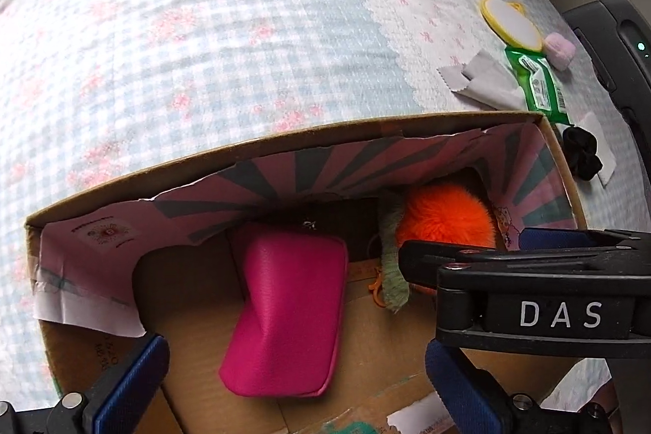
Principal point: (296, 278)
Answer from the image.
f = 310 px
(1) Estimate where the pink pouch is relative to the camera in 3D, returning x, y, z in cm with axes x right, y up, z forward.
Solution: (-0.8, -5.1, 15.7)
